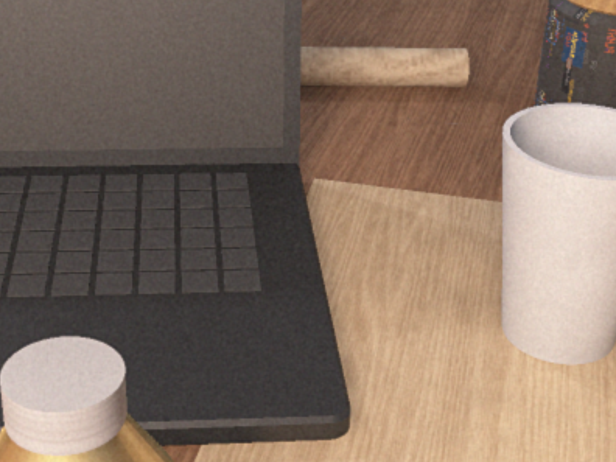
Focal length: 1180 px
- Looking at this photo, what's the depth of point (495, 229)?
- Approximately 23.8 inches
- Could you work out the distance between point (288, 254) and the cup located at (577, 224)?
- Approximately 5.7 inches
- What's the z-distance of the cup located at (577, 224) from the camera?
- Approximately 18.3 inches
